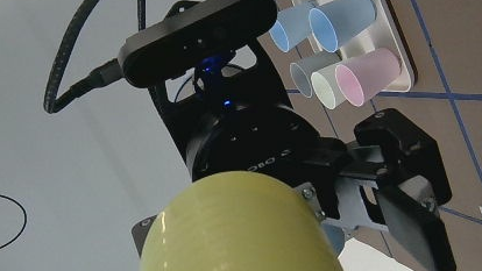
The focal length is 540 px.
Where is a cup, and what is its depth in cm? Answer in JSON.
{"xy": [339, 20], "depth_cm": 83.2}
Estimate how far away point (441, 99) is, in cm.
82.3
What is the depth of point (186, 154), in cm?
30.9
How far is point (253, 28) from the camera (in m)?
0.281
